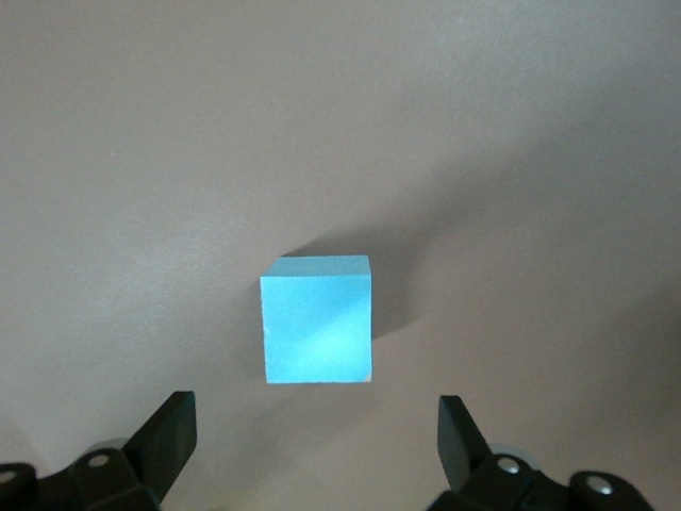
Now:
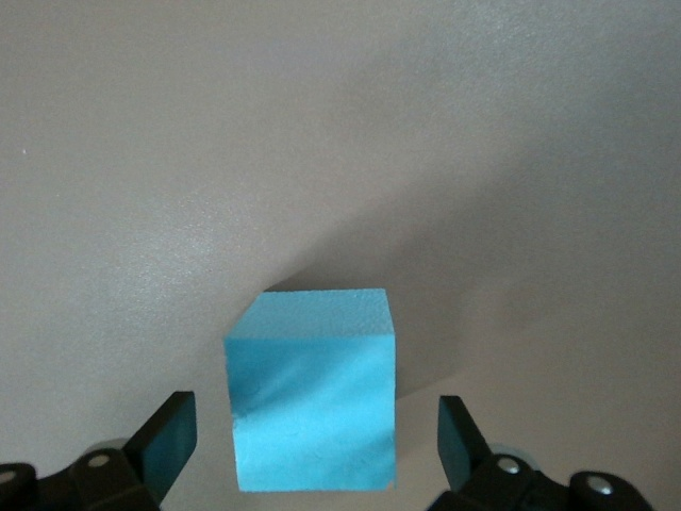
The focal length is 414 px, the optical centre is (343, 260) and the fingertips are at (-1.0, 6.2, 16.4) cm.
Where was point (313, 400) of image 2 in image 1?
[317, 319]
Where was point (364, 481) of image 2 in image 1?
[350, 377]
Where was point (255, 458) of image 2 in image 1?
[278, 359]
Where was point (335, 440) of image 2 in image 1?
[331, 347]
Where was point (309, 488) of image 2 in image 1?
[313, 381]
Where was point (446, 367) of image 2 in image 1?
[413, 315]
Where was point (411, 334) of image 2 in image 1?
[386, 289]
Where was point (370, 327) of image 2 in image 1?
[356, 272]
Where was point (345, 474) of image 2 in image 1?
[337, 371]
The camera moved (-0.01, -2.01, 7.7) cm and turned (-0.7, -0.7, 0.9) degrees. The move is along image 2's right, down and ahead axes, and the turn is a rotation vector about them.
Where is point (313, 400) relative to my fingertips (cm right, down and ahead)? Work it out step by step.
In image 1: (317, 319)
Lens distortion: small
Without the rotation = (317, 319) rotated by (0.7, 0.7, -0.9) degrees = (323, 314)
Disparity in y = 314 - 400 = -86 px
Pixels from centre = 314 - 260 = 54 px
Depth = (focal length * move down - pixels from centre * move ahead) / disparity = (414 * (-2.01) - 54 * 7.7) / (-86) = (-832.14 - 415.8) / (-86) = -1247.94 / (-86) = 14.5 cm
Right of the camera = (x - centre x) * depth / focal length = (313 - 343) * 14.5 / 414 = -1.1 cm
Down from the camera = (y - centre y) * depth / focal length = (400 - 260) * 14.5 / 414 = 4.9 cm
Offset = (right, down, depth) - fingertips = (-1.1, 4.9, 14.5) - (-1.0, 6.2, 16.4) = (-0.1, -1.3, -1.9) cm
Between the fingers? maybe
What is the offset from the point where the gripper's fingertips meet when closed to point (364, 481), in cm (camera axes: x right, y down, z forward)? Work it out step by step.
In image 1: (350, 377)
Lens distortion: small
Without the rotation = (350, 377) rotated by (0.7, 0.7, -0.9) degrees = (357, 371)
Disparity in y = 371 - 481 = -110 px
Pixels from centre = 371 - 260 = 111 px
Depth = (focal length * move down - pixels from centre * move ahead) / disparity = (414 * (-2.01) - 111 * 7.7) / (-110) = (-832.14 - 854.7) / (-110) = -1686.84 / (-110) = 15.3 cm
Right of the camera = (x - centre x) * depth / focal length = (364 - 343) * 15.3 / 414 = 0.8 cm
Down from the camera = (y - centre y) * depth / focal length = (481 - 260) * 15.3 / 414 = 8.2 cm
Offset = (right, down, depth) - fingertips = (0.8, 8.2, 15.3) - (-1.0, 6.2, 16.4) = (1.8, 2.0, -1.1) cm
Between the fingers? no
